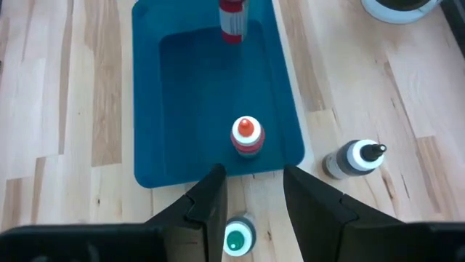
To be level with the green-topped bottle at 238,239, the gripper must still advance 0.060 meters.
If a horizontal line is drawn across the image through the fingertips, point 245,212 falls below it.
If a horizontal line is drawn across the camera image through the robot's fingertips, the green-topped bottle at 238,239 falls below it.
